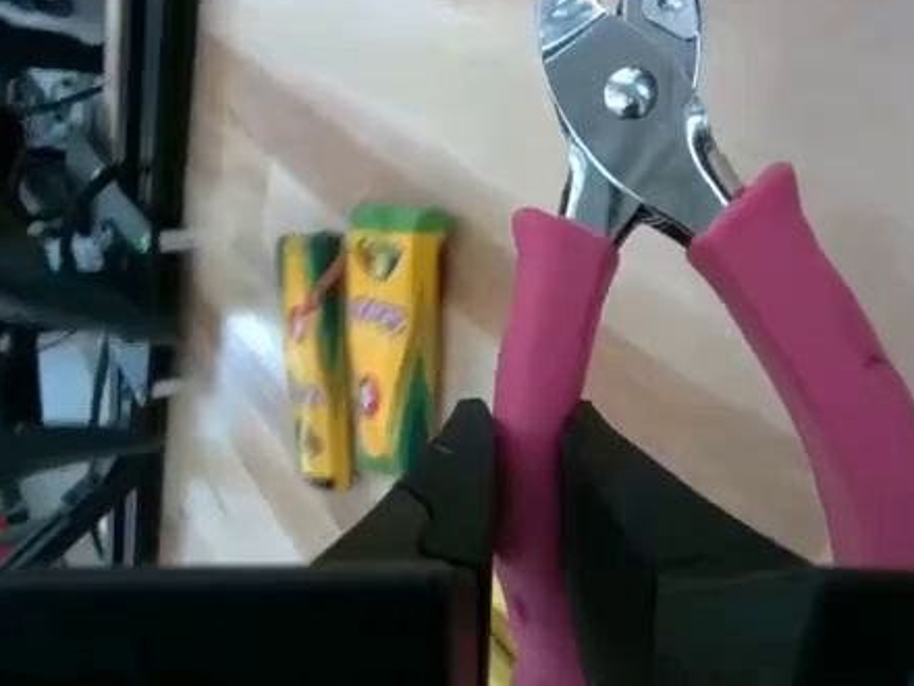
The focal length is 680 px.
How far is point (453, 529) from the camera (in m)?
0.07
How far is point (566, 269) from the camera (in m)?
0.09
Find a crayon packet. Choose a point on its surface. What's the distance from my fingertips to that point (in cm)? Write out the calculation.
Where the fingertips would meet: pixel (525, 428), depth ≈ 10.9 cm
Crayon packet: pixel (397, 231), depth ≈ 21.7 cm
Forward = object depth - fingertip depth = 21.7 - 10.9 = 10.8 cm
Right of the fingertips ≈ -3.0 cm
Down from the fingertips ≈ -4.5 cm
Total distance = √(forward² + right² + down²) = √(10.8² + (-3.0)² + (-4.5)²) = 12.1 cm
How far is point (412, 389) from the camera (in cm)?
22.3
